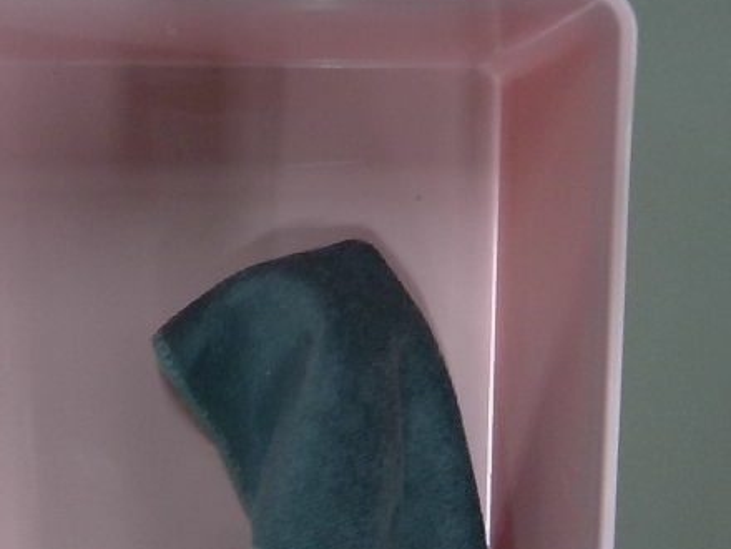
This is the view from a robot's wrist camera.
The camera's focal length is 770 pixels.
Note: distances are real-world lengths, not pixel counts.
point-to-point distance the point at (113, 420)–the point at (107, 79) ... 13.7 cm.
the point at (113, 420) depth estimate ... 31.4 cm.
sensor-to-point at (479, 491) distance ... 33.1 cm.
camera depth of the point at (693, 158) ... 31.9 cm.
